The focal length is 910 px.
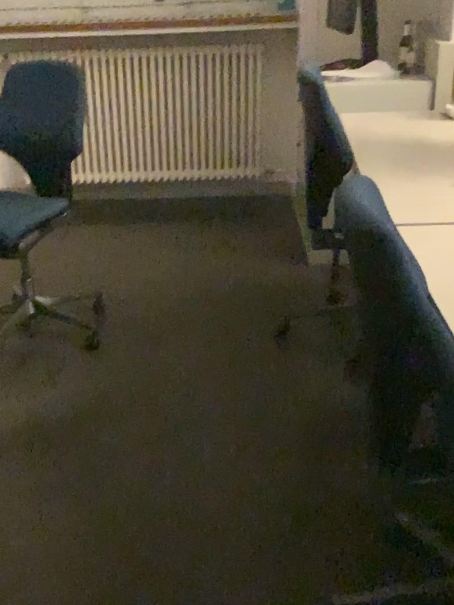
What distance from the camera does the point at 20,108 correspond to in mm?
3516

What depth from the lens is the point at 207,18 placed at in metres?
5.03

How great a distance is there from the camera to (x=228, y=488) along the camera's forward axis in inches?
101

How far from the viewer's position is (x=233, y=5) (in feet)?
16.7

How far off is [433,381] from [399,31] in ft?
12.1

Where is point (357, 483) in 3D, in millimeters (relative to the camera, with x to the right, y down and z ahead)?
(369, 513, 2556)

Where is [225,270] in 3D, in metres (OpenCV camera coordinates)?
(-0.01, -0.15, 4.26)

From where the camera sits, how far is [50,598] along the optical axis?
82.8 inches

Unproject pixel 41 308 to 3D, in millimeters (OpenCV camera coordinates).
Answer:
(-771, 26, 3754)

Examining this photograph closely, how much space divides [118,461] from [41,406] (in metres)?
0.46

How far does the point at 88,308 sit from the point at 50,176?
0.59 metres

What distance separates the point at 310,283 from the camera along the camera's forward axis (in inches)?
161

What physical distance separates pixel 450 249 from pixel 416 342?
59 centimetres

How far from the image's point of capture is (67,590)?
2.13 metres

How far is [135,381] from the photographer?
3.18m

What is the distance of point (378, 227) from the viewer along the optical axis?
1597 millimetres
